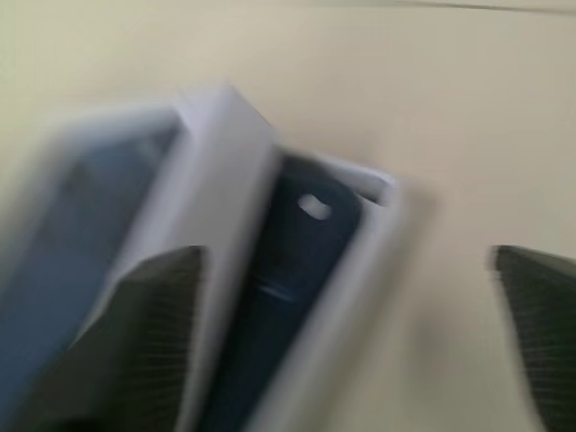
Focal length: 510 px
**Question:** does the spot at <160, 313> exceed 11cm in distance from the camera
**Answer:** Nope

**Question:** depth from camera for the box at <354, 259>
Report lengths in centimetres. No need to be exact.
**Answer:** 14

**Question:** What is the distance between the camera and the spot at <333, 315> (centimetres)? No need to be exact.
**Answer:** 13

